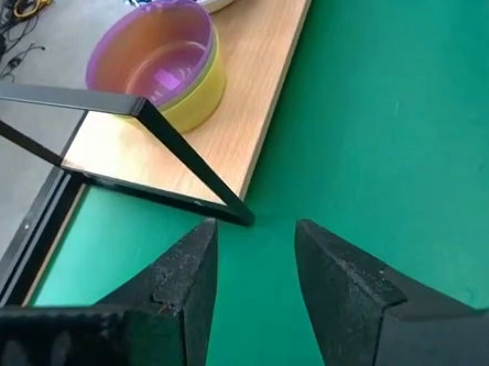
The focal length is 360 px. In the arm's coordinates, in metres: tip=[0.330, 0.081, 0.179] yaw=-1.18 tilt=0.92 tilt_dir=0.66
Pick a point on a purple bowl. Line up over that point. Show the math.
Purple bowl: at (149, 58)
Where the gripper would land: (323, 317)
Gap right in the image ≈ -0.127 m
Gap up in the image ≈ 0.233 m
Image right, in the arm's axes = (cos(yaw), sin(yaw)) = (cos(-1.18), sin(-1.18)) = (0.381, -0.925)
Image up, in the arm's axes = (-sin(yaw), cos(yaw)) = (0.925, 0.381)
Move = gap right * image right + gap up * image up = -0.127 * (0.381, -0.925) + 0.233 * (0.925, 0.381) = (0.167, 0.206) m
New position = tip + move = (0.330, 0.081) + (0.167, 0.206) = (0.497, 0.287) m
Length of the move = sqrt(0.167^2 + 0.206^2) = 0.265 m
Lined up before moving (within 0.02 m)? 0.265 >= 0.02, so no
